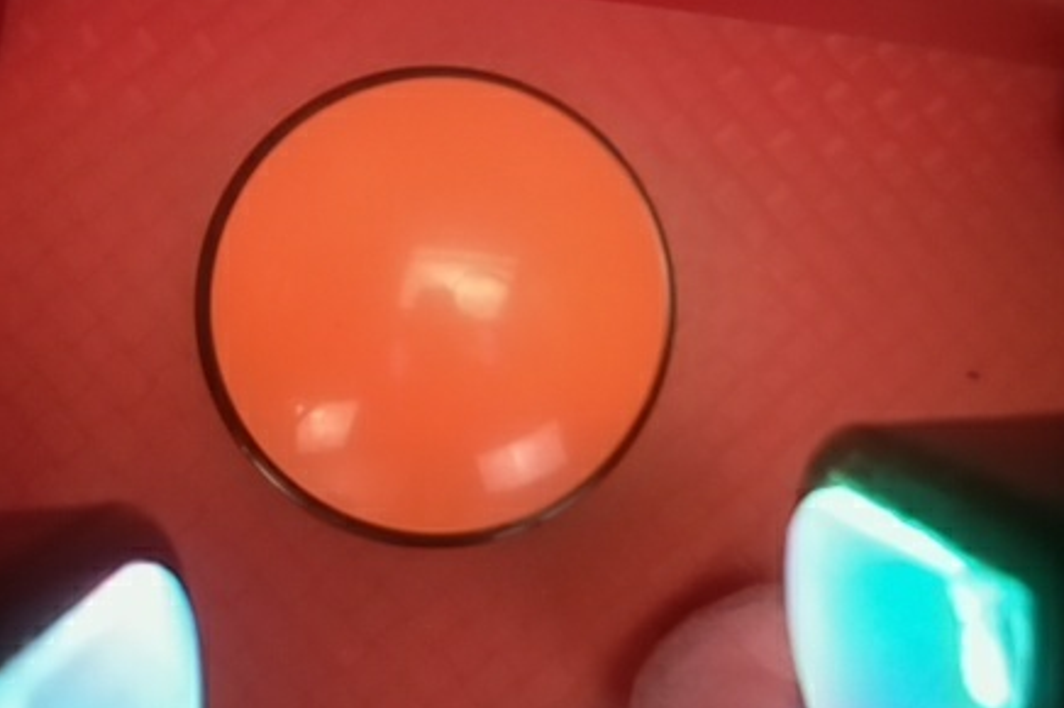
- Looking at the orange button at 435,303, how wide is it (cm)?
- 7.3 cm
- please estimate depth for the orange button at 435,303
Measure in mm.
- 123 mm
